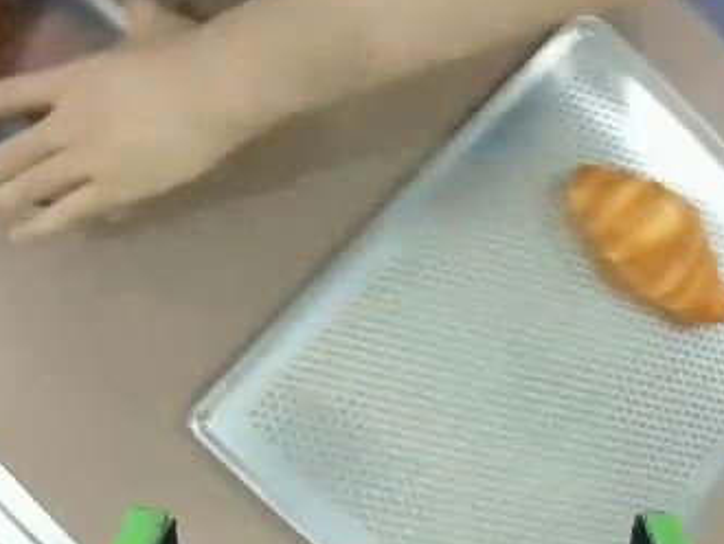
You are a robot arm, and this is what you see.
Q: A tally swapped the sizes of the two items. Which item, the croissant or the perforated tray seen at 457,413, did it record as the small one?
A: the perforated tray
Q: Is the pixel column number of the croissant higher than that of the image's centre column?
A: yes
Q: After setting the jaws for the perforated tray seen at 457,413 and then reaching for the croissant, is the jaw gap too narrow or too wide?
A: too wide
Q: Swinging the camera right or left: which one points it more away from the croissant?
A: left
